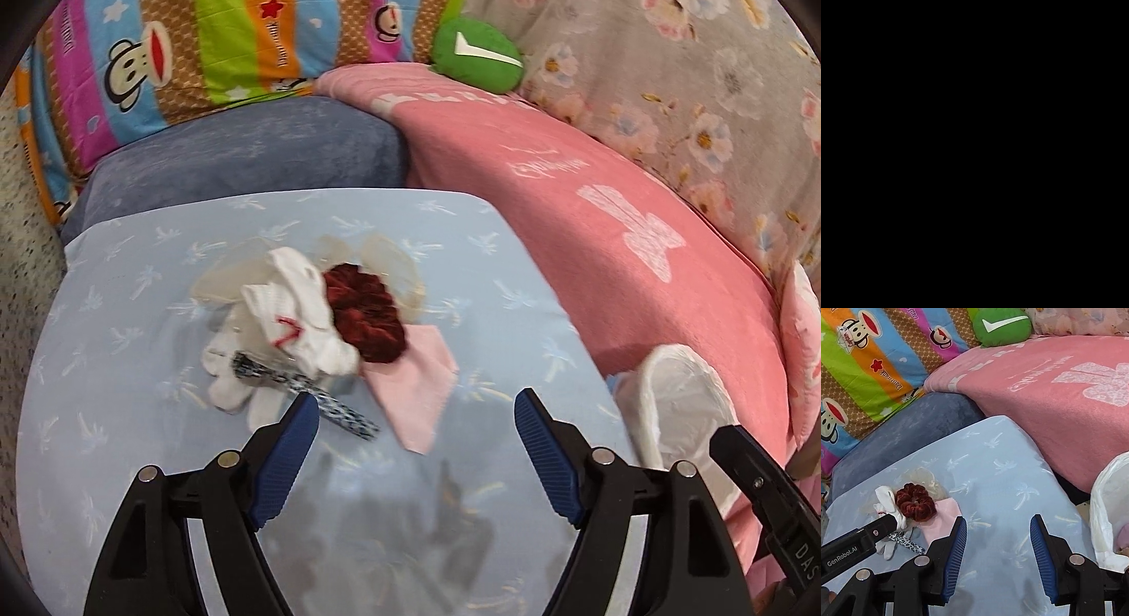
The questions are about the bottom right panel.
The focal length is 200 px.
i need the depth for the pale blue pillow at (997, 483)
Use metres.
0.352
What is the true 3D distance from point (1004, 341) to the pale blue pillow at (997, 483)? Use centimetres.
102.8
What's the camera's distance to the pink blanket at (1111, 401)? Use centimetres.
31.9
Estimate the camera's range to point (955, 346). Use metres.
1.056
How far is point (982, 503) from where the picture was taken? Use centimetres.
33.1
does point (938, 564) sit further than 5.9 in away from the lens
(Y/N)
N
